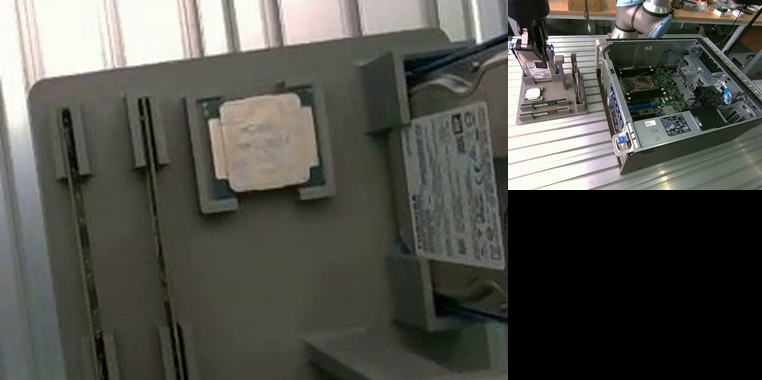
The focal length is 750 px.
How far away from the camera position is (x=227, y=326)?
0.36 metres

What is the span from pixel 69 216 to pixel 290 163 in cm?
10.7

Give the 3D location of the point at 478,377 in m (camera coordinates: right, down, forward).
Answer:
(0.069, 0.059, 0.246)

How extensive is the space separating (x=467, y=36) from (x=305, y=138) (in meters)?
0.11

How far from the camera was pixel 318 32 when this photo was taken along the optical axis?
38.2 cm

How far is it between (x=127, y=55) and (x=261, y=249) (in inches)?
4.53

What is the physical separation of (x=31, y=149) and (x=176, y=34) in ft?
0.30

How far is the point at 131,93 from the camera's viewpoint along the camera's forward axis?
1.122 feet

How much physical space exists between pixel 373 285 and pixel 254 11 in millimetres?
146

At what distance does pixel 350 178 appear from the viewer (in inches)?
14.79

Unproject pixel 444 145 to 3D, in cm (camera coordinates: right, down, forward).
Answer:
(7.5, -1.7, 31.8)

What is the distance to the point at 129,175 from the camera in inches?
13.89

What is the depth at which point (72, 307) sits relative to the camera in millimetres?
346

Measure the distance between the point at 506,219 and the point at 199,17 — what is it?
0.573 feet

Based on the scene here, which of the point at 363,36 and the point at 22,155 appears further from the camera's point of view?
the point at 363,36

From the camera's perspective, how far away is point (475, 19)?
0.40 metres

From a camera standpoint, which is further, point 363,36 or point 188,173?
point 363,36

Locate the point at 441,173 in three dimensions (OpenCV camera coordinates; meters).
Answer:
(0.075, -0.006, 0.325)

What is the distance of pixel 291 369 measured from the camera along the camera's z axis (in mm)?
367

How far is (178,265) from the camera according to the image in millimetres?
356
